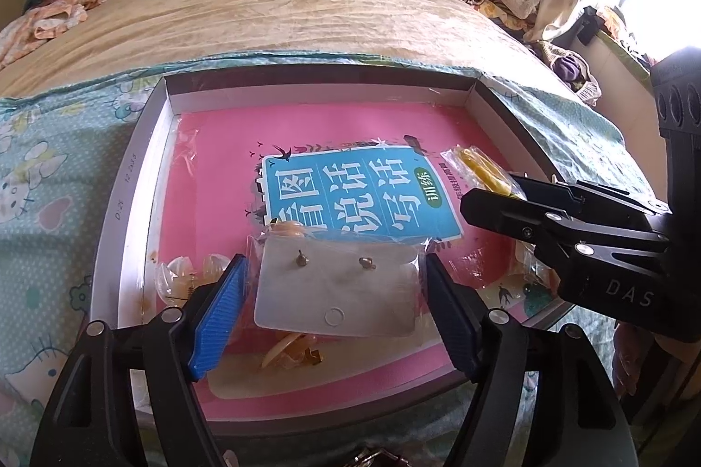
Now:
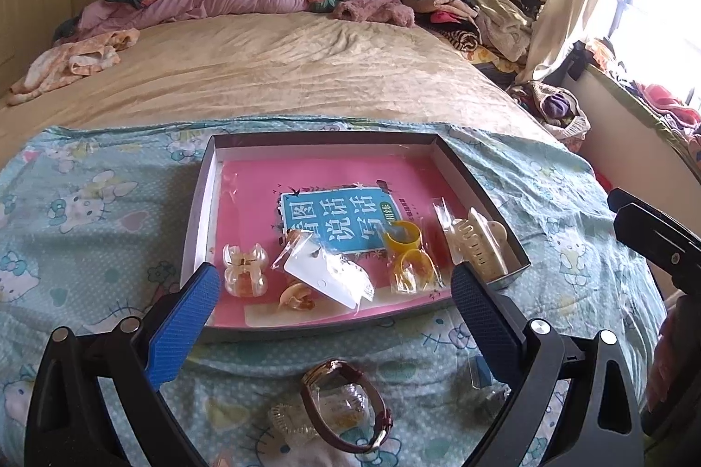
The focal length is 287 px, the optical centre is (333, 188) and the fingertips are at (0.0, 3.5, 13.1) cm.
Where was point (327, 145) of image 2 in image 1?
[328, 85]
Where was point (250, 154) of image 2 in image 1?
[218, 101]
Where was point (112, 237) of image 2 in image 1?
[30, 240]
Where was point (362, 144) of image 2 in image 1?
[377, 85]
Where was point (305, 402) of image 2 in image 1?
out of view
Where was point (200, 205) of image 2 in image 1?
[134, 182]
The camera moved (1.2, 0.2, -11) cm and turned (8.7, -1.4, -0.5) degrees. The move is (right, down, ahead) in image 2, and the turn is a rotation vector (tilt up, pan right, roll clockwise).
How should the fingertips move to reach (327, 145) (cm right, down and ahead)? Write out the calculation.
Same point in image 1: (328, 85)
Lens distortion: too large to triangulate
Depth ≈ 35.3 cm
Right of the camera = (x - centre x) · depth / focal length = (327 - 333) · 35.3 / 287 = -0.7 cm
Down from the camera = (y - centre y) · depth / focal length = (145 - 188) · 35.3 / 287 = -5.3 cm
Offset = (right, down, depth) - fingertips = (-0.7, -5.3, 35.3) - (0.0, 3.5, 13.1) = (-0.7, -8.8, 22.2) cm
Between the fingers? no
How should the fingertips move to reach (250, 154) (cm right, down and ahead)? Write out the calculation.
Same point in image 1: (218, 101)
Lens distortion: too large to triangulate
Depth ≈ 33.4 cm
Right of the camera ≈ -10.1 cm
Down from the camera ≈ -4.1 cm
Offset = (right, down, depth) - fingertips = (-10.1, -4.1, 33.4) - (0.0, 3.5, 13.1) = (-10.1, -7.6, 20.3) cm
Between the fingers? no
